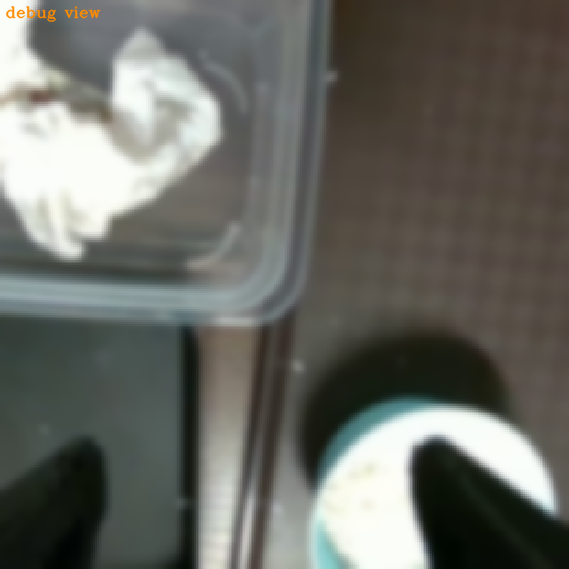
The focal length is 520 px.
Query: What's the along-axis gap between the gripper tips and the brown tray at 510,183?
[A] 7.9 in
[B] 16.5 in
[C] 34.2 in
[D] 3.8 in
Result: A
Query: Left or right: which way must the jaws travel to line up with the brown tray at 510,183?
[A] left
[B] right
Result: B
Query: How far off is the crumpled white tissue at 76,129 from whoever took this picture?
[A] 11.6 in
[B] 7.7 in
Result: B
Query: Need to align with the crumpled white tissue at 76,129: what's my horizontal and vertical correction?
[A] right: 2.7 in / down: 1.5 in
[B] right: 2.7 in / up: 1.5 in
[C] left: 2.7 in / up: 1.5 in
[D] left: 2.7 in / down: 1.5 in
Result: C
